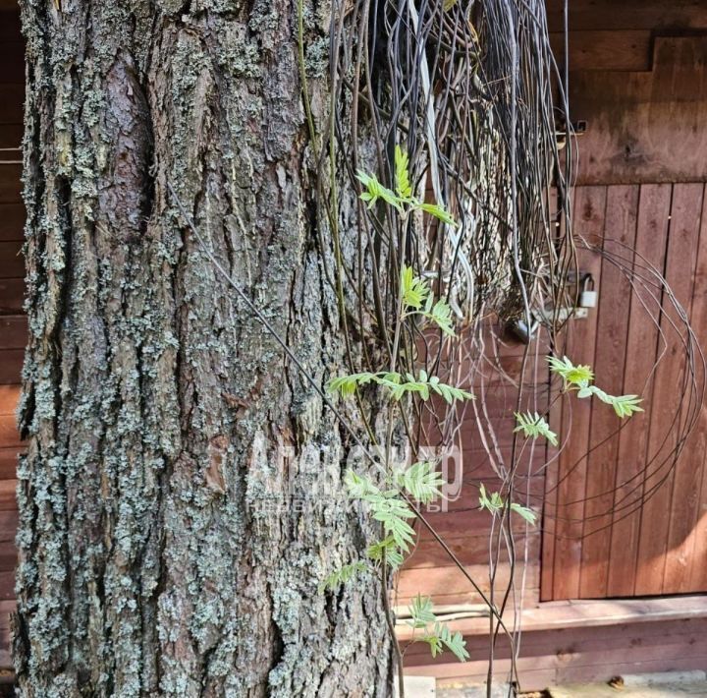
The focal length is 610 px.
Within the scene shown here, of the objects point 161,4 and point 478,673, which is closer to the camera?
point 161,4

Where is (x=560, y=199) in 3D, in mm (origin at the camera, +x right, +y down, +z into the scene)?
(350, -254, 1039)

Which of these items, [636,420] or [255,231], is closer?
[255,231]

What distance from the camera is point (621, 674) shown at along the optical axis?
2721 millimetres

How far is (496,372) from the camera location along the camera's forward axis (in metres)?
2.40

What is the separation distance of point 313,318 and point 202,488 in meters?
0.28

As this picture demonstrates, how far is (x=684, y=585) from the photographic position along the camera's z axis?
2.69 metres

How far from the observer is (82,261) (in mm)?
832

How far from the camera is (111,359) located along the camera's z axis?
839 mm

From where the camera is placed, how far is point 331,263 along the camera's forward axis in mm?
865

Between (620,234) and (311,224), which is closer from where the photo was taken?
(311,224)

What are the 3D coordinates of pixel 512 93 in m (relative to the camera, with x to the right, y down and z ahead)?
(0.23, -0.38, 0.91)

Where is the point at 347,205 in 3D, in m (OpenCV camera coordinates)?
(-0.01, -0.20, 0.87)

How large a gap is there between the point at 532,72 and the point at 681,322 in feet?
6.06

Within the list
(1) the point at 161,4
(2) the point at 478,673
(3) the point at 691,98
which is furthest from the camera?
(2) the point at 478,673

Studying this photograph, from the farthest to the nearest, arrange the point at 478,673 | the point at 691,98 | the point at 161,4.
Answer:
the point at 478,673, the point at 691,98, the point at 161,4

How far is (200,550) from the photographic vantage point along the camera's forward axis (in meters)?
0.85

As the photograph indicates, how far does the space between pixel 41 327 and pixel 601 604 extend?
2.58m

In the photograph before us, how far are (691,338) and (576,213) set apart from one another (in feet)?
2.50

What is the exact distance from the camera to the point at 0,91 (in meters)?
2.07

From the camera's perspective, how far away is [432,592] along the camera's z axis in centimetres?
255

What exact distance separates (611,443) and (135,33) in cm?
228

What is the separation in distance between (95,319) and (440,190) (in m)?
0.53
